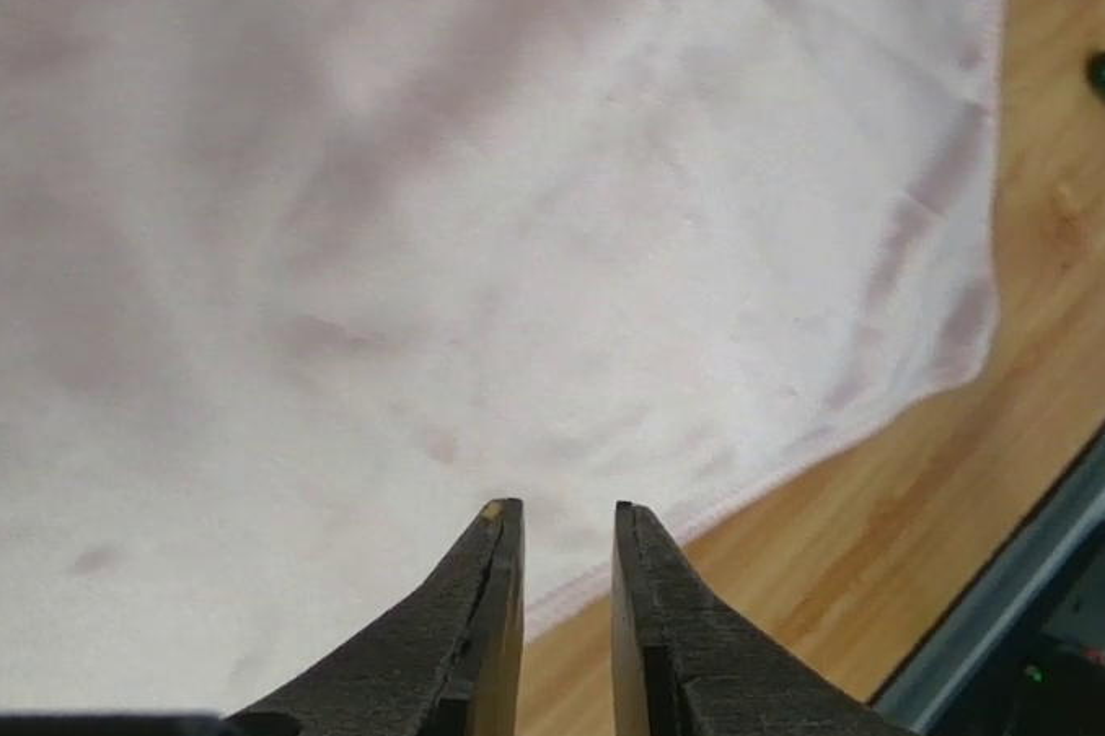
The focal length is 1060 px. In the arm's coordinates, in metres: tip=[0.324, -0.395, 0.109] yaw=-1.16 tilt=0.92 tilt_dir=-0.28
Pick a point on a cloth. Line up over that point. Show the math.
Cloth: at (199, 181)
Where the gripper would land: (281, 407)
Gap right in the picture ≈ -0.015 m
Gap up in the picture ≈ 0.046 m
Picture right, in the arm's axes = (cos(yaw), sin(yaw)) = (cos(-1.16), sin(-1.16)) = (0.399, -0.917)
Picture up, in the arm's axes = (-sin(yaw), cos(yaw)) = (0.917, 0.399)
Move = gap right * picture right + gap up * picture up = -0.015 * (0.399, -0.917) + 0.046 * (0.917, 0.399) = (0.036, 0.032) m
Goal = tip + move = (0.324, -0.395) + (0.036, 0.032) = (0.360, -0.363) m
Length of the move = sqrt(0.036^2 + 0.032^2) = 0.048 m
Lined up to begin with (within 0.02 m)? 0.048 >= 0.02, so no
